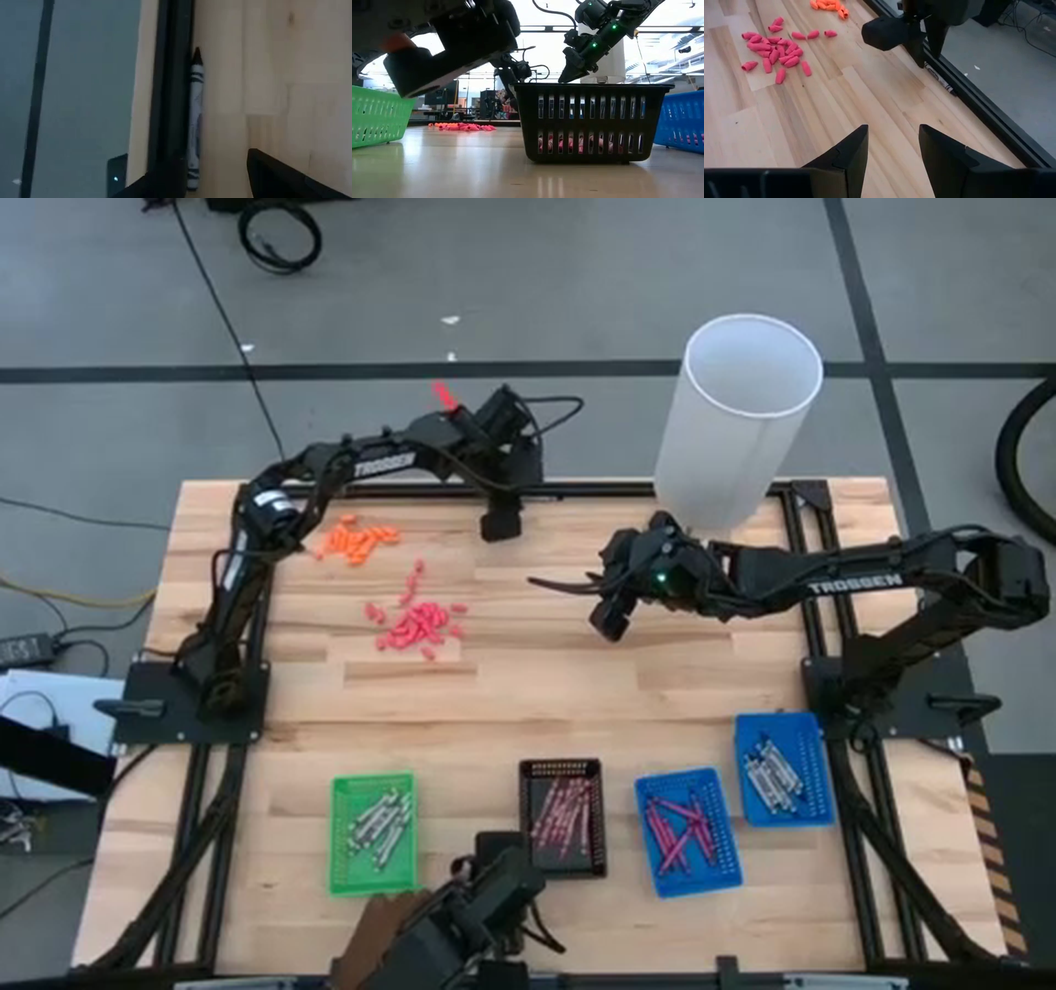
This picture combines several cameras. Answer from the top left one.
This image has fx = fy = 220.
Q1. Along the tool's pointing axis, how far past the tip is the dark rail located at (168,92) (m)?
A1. 0.02 metres.

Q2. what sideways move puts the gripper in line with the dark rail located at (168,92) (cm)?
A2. Left 3 centimetres.

